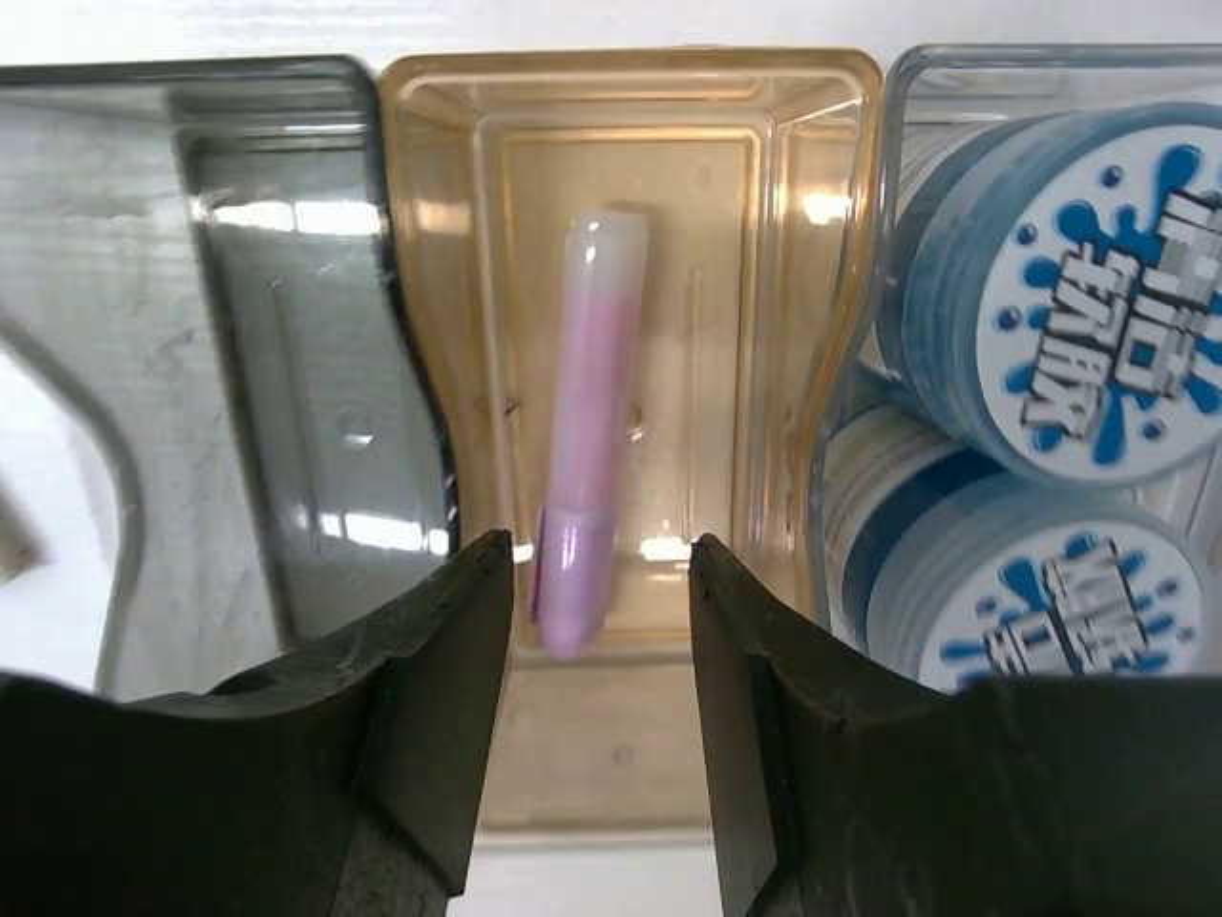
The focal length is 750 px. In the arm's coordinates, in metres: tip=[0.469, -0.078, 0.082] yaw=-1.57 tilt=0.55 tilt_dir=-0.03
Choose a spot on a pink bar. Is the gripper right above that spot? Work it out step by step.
Pink bar: at (608, 243)
Spot straight below the gripper: (602, 473)
Gap right in the picture ~ 0.002 m
Gap up in the picture ~ 0.056 m
Picture right, in the arm's axes = (cos(yaw), sin(yaw)) = (cos(-1.57), sin(-1.57)) = (0.001, -1.000)
Picture up, in the arm's axes = (-sin(yaw), cos(yaw)) = (1.000, 0.001)
Move = gap right * picture right + gap up * picture up = 0.002 * (0.001, -1.000) + 0.056 * (1.000, 0.001) = (0.056, -0.002) m
Target = tip + move = (0.469, -0.078) + (0.056, -0.002) = (0.525, -0.080) m
Distance to move = sqrt(0.056**2 + (-0.002)**2) = 0.056 m
Lined up (within 0.02 m)? 0.056 >= 0.02, so no
